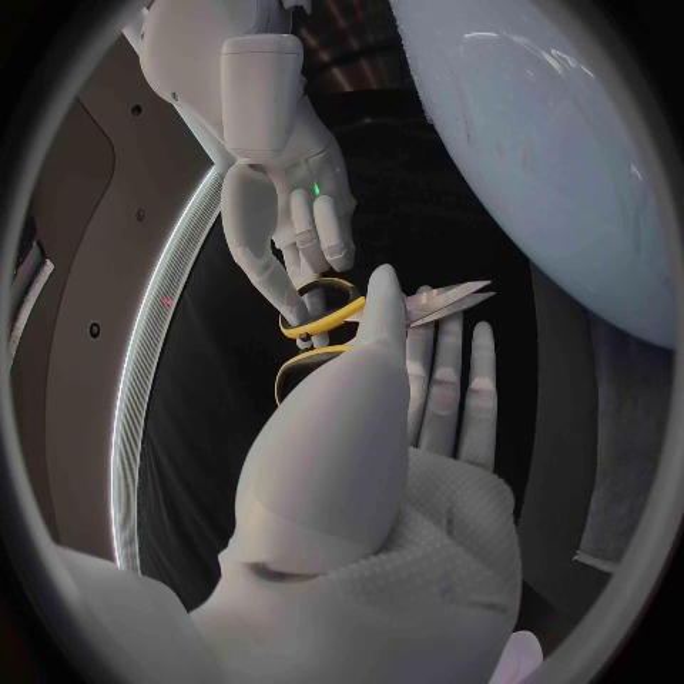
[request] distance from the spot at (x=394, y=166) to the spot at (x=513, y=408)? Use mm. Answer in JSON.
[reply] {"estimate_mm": 894}
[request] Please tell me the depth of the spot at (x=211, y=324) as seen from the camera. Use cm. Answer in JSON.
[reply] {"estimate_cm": 83.2}
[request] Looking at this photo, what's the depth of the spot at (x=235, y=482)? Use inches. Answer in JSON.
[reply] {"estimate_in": 23.2}
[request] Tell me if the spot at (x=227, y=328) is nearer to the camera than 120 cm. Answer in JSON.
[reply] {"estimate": true}
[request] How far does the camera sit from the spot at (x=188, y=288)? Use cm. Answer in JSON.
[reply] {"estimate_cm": 102.0}
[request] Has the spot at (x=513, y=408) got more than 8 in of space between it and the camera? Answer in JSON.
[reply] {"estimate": true}
